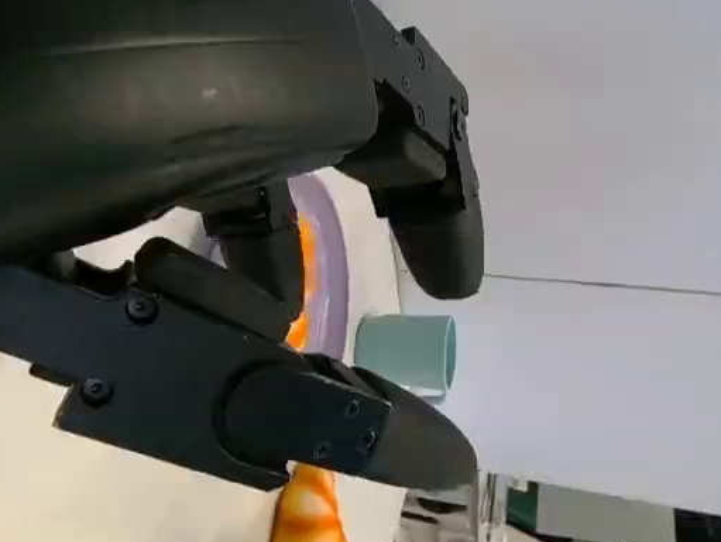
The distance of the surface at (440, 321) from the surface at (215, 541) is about 30.5 centimeters.
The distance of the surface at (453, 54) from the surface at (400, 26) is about 6.2 centimeters.
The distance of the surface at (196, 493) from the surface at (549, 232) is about 45.0 centimeters.
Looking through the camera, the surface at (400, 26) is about 56.0 centimeters away.
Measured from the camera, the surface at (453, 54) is 55.2 centimeters away.
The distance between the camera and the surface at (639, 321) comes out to 61.7 centimeters.
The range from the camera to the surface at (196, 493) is 32.7 centimeters.
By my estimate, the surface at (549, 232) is 60.8 centimeters from the camera.
